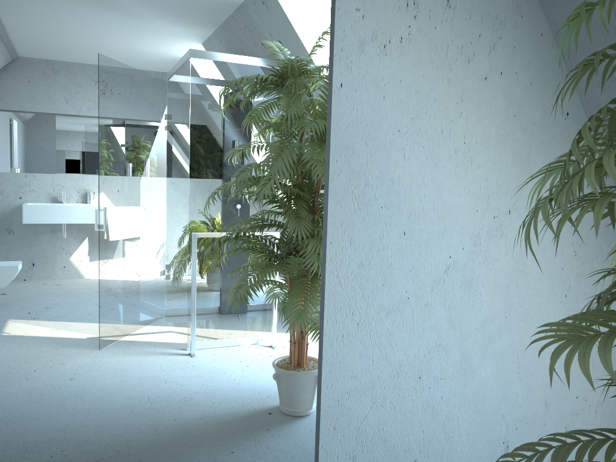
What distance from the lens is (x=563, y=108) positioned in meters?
2.02

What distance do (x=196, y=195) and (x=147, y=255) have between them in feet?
0.71

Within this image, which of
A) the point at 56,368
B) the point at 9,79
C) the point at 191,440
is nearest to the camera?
the point at 9,79

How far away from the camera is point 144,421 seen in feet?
5.01

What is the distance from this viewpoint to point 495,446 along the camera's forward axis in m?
2.06

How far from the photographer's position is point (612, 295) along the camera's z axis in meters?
1.22

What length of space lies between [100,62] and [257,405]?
1085 millimetres

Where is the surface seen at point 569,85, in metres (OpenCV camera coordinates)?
(0.56, -0.31, 1.14)

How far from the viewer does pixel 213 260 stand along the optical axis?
1.56m

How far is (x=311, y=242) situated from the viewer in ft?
5.51

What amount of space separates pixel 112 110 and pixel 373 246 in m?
0.89

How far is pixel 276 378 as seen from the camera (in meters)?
1.68

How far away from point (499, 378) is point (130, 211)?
1.48 meters

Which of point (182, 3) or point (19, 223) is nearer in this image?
point (19, 223)

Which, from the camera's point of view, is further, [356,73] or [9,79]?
[356,73]

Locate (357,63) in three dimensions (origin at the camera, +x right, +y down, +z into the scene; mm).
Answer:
(155, -522, 1663)

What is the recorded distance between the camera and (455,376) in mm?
1943

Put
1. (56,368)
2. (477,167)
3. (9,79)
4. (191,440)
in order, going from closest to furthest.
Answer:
(9,79), (56,368), (191,440), (477,167)

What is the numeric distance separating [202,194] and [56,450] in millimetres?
797

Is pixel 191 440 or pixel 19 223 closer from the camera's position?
pixel 19 223

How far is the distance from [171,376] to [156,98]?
0.79m

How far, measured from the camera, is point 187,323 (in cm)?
155

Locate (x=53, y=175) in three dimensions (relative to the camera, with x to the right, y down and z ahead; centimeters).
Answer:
(-65, -14, 137)
